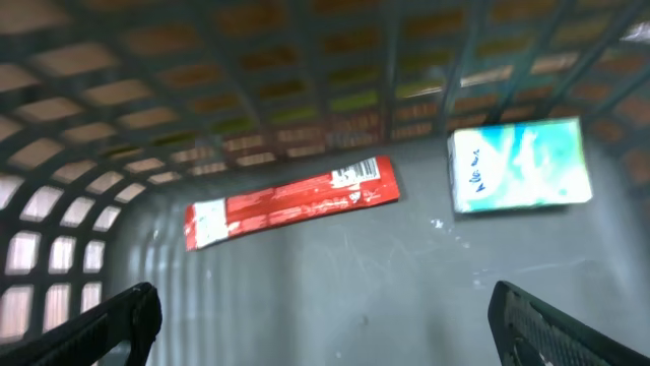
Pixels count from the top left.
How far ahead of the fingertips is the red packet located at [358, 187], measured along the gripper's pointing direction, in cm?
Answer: 13.9 cm.
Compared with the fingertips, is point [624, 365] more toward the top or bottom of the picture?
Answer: Bottom.
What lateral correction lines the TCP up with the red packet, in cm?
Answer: 2.4 cm to the right.
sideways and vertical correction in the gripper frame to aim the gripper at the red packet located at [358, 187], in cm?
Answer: 2.4 cm to the right, then 3.3 cm down.
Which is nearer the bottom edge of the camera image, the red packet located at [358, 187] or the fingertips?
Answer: The fingertips.
